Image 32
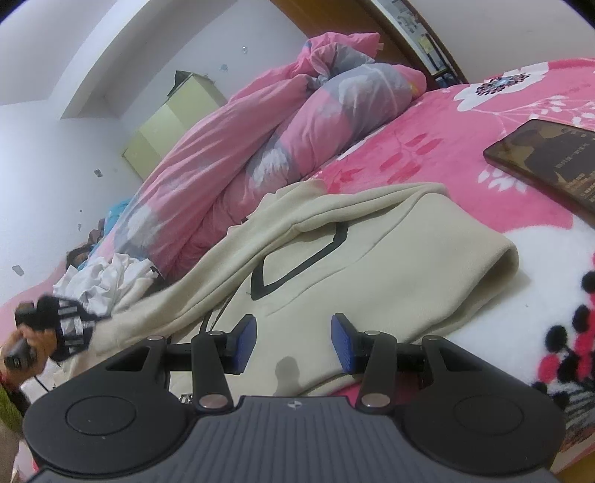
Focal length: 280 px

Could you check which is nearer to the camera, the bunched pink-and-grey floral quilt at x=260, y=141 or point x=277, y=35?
The bunched pink-and-grey floral quilt at x=260, y=141.
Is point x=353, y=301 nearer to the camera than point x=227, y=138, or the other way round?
Point x=353, y=301.
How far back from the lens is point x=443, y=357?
Around 0.074 m.
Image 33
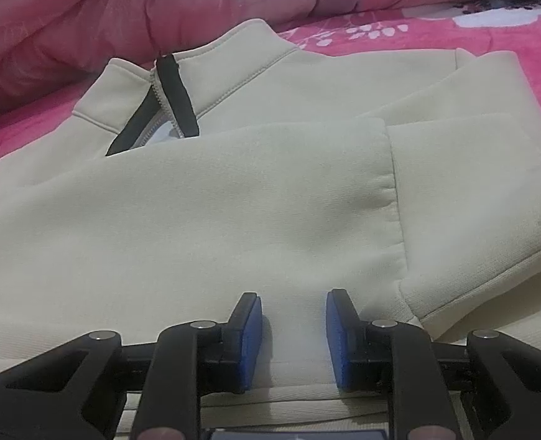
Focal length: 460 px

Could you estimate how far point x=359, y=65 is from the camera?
Around 0.294 m.
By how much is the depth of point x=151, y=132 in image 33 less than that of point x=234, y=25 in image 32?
1.619 m.
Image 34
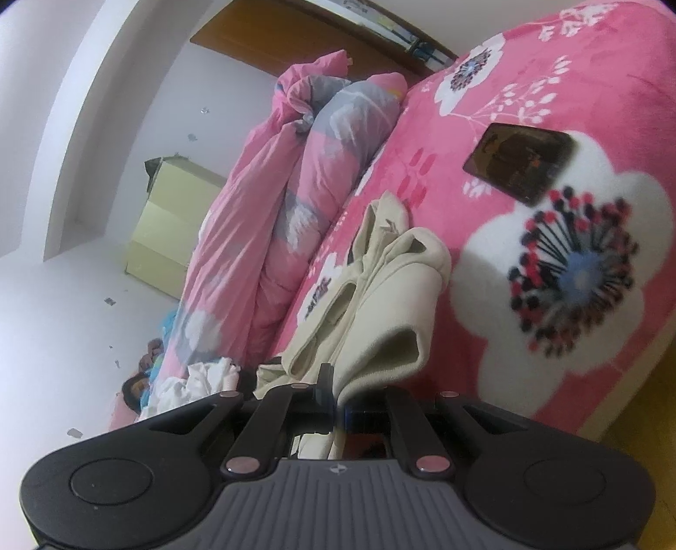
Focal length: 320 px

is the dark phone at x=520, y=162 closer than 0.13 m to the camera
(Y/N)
N.
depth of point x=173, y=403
Around 0.684 m.
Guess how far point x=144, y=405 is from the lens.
Around 1.098 m.
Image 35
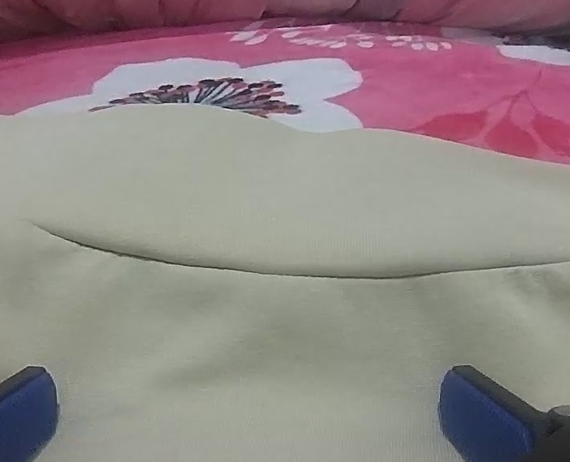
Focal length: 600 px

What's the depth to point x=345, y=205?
Around 0.197 m.
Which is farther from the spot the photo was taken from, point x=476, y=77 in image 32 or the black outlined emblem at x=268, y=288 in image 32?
Point x=476, y=77 in image 32.
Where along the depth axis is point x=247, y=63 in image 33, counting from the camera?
Around 0.318 m.
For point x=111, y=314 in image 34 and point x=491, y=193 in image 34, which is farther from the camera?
Point x=111, y=314 in image 34.
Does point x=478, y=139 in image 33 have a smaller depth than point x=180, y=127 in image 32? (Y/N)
Y.
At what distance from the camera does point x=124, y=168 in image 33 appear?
Around 0.191 m.
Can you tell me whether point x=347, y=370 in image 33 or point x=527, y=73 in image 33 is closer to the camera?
Point x=347, y=370 in image 33.
